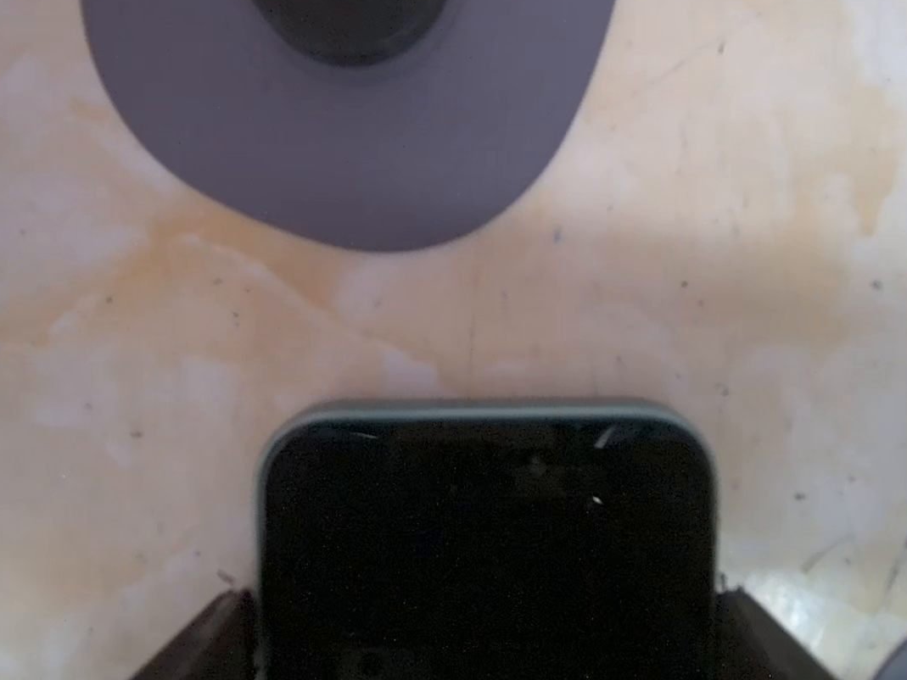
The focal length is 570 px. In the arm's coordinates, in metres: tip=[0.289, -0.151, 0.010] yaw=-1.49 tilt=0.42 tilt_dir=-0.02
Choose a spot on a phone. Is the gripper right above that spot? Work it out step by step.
Phone: pixel (490, 542)
Going straight down, the gripper lands at: (478, 633)
Gap right in the image ≈ 0.002 m
Gap up in the image ≈ 0.017 m
Image right, in the arm's axes = (cos(yaw), sin(yaw)) = (cos(-1.49), sin(-1.49)) = (0.081, -0.997)
Image up, in the arm's axes = (-sin(yaw), cos(yaw)) = (0.997, 0.081)
Move = gap right × image right + gap up × image up = 0.002 × (0.081, -0.997) + 0.017 × (0.997, 0.081) = (0.017, -0.001) m
Target = tip + move = (0.289, -0.151) + (0.017, -0.001) = (0.306, -0.152) m
Distance to move = √(0.017² + (-0.001)²) = 0.017 m
Lined up (within 0.02 m)? 0.017 < 0.02, so yes
